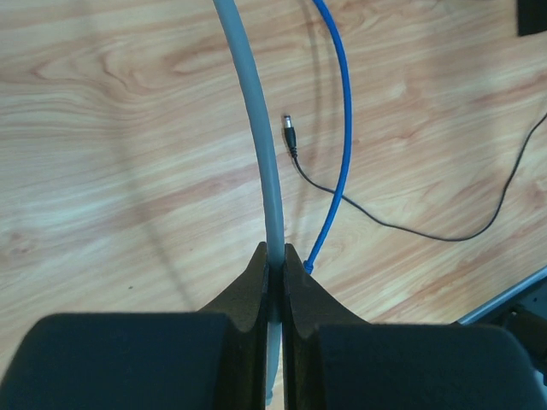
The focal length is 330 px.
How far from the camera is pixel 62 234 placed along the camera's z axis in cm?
23.4

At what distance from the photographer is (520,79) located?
14.55 inches

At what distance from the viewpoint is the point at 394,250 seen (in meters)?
0.353

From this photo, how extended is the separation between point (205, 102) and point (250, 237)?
0.378ft

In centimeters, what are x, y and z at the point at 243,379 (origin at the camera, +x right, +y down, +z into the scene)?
(-0.5, 2.6, 5.0)

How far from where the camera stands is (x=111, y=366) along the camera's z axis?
0.100 feet

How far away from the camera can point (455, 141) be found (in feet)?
1.157

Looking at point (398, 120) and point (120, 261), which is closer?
point (120, 261)

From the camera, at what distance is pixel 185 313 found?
3.4 centimetres

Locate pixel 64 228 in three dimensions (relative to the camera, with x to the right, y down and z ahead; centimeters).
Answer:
(-15.2, 1.5, 23.4)

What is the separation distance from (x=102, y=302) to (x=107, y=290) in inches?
0.41

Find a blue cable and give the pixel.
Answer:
(346,144)

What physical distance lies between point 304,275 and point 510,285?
46.3cm

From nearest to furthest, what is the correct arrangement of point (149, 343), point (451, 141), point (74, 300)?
point (149, 343)
point (74, 300)
point (451, 141)

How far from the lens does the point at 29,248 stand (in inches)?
8.99

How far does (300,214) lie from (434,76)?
0.192 meters

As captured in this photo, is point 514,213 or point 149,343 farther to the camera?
point 514,213

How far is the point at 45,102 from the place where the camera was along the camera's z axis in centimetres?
21.5
